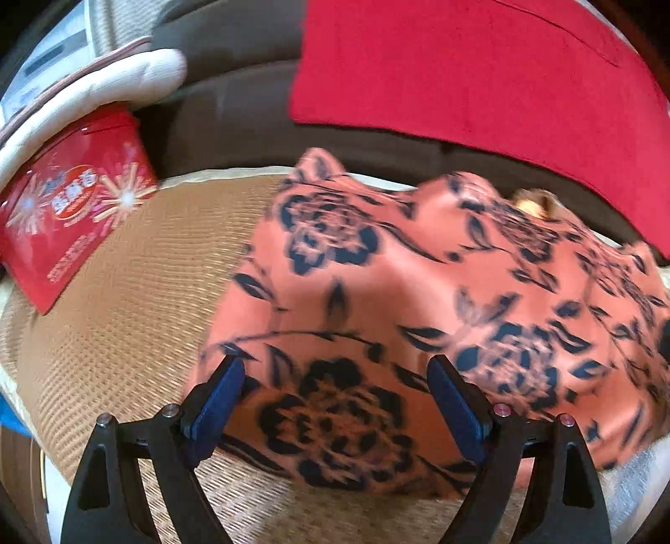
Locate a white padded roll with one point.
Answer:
[96, 88]

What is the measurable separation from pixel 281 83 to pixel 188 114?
175 mm

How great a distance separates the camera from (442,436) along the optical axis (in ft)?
0.335

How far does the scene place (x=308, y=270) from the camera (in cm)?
16.3

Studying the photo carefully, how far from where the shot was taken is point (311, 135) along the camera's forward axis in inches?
12.34

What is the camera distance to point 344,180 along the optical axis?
8.63 inches

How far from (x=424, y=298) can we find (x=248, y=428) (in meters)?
0.121

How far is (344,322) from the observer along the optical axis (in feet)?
0.471

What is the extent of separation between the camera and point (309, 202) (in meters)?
0.186

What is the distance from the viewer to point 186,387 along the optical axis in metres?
0.124

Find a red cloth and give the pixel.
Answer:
(482,71)

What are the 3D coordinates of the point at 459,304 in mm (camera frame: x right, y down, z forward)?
(75, 10, 141)

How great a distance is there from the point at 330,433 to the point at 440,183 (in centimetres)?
20.9

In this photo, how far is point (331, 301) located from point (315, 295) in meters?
0.011

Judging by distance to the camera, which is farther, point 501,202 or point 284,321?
point 501,202

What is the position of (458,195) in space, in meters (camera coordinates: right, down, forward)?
(0.105, -0.077, 0.188)

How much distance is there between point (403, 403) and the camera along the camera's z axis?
0.116m

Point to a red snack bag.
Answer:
(71, 214)

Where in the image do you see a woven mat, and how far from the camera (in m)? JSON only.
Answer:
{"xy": [126, 318], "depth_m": 0.175}

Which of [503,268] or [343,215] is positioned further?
[343,215]

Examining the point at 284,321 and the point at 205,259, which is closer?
the point at 284,321
